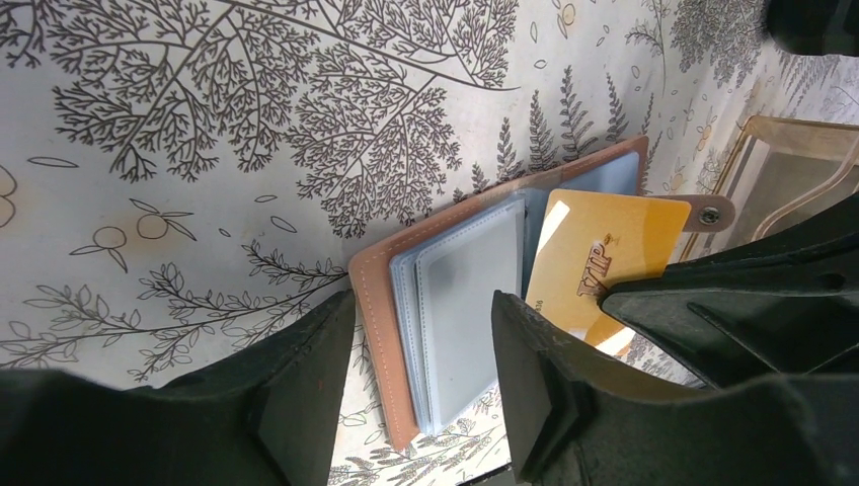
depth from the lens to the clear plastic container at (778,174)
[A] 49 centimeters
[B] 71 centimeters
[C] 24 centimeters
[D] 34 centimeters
D

